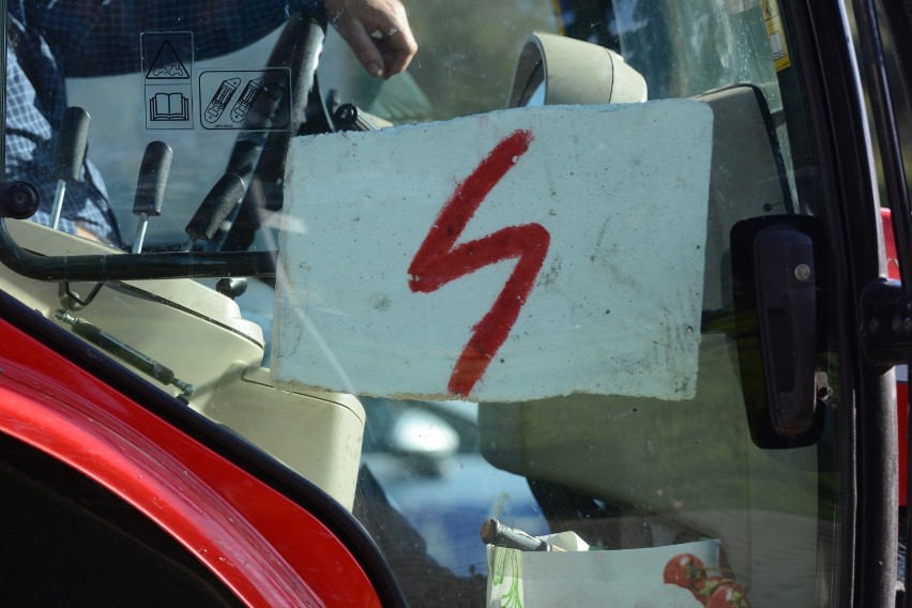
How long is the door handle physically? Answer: around 1 foot
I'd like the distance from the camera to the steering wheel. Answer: around 6 feet
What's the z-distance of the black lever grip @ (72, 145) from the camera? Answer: around 6 feet
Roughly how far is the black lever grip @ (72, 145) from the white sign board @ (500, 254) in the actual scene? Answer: around 2 feet
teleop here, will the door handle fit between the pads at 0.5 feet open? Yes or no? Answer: yes
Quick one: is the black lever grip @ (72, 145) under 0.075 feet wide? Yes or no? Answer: no
